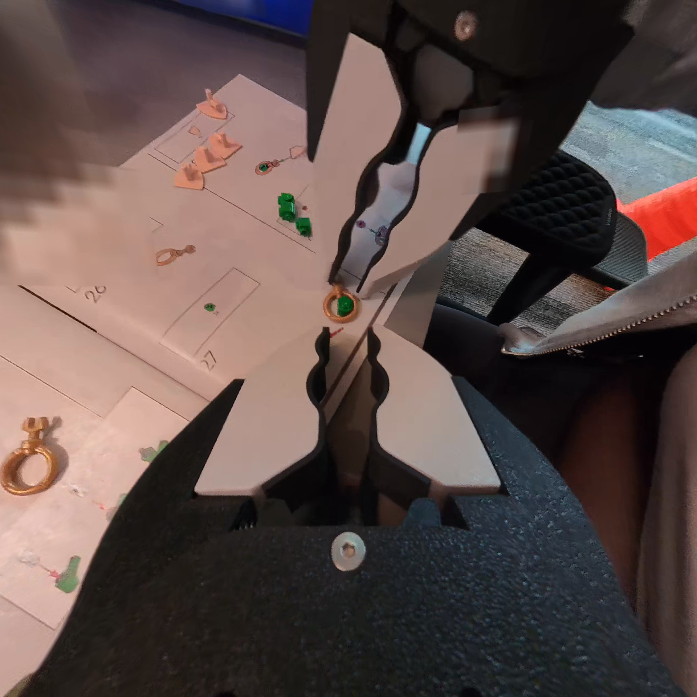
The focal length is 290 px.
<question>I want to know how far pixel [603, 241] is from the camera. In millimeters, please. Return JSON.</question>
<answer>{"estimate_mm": 266}</answer>
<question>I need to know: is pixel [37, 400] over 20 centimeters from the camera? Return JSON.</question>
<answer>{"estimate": false}</answer>
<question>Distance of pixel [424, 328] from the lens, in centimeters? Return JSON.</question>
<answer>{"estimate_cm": 16.6}</answer>
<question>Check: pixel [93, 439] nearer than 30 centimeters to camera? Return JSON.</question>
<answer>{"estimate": true}</answer>
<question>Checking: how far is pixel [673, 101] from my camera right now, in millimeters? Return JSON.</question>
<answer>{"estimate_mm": 156}</answer>
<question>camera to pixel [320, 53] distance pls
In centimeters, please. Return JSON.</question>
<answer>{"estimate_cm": 10.0}</answer>
